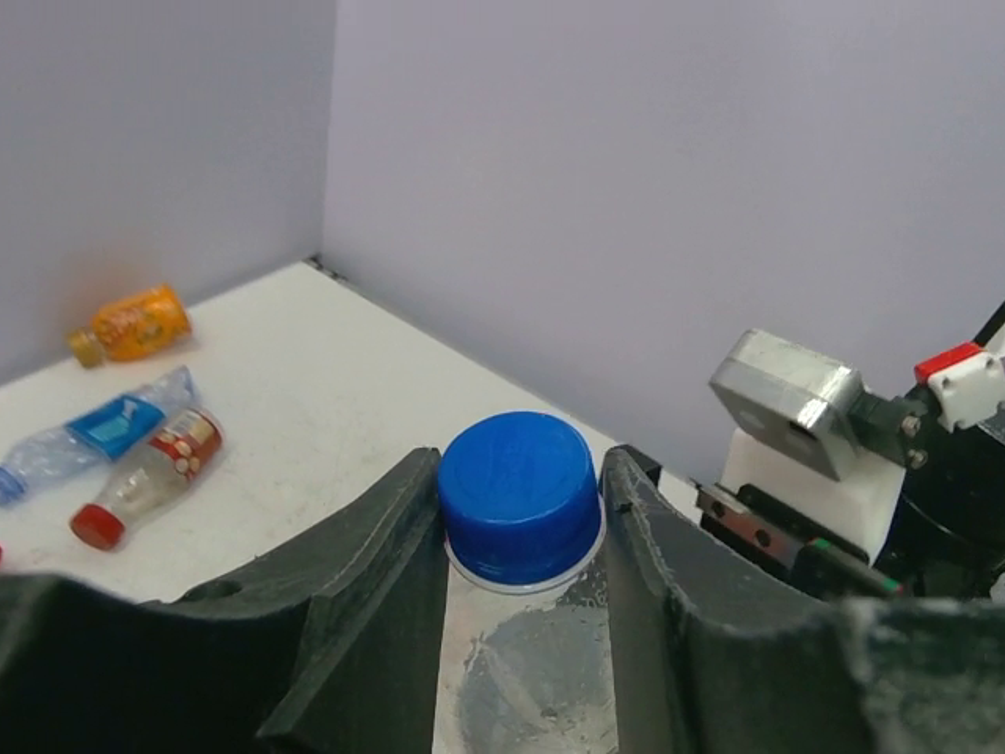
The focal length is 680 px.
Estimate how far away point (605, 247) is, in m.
0.807
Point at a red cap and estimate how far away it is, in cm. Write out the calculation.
Position in the image: (95, 525)
Edges: (77, 513), (119, 541)
Size in the image = sqrt((119 - 77)**2 + (541 - 513)**2) = 50 px
Physical size ~ 4.0 cm
Depth = focal length * physical size / size in the image = 680 * 4.0 / 50 = 54.4 cm
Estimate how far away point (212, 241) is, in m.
0.841
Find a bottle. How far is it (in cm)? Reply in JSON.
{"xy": [91, 440], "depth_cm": 63.4}
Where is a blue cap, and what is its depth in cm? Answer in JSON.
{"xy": [520, 509], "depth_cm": 11.7}
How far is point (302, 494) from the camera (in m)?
0.682
